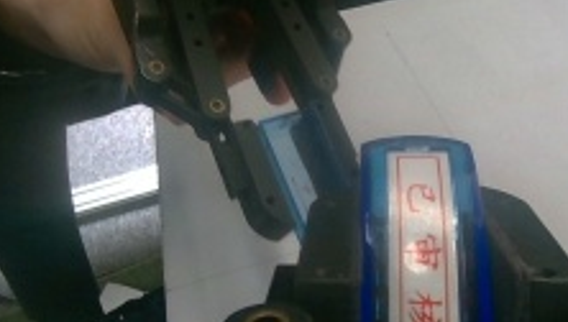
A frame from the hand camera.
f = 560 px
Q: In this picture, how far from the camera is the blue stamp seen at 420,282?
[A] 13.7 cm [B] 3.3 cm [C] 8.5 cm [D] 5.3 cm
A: C
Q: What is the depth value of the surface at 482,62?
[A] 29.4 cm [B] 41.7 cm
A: B
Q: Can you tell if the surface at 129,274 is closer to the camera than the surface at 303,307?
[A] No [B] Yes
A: A
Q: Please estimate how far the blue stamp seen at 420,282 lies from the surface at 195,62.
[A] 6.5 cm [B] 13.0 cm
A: B
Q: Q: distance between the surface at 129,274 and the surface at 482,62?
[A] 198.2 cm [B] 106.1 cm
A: B
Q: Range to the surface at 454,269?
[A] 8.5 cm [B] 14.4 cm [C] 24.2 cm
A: A
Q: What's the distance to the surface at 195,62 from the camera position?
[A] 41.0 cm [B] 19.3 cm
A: B
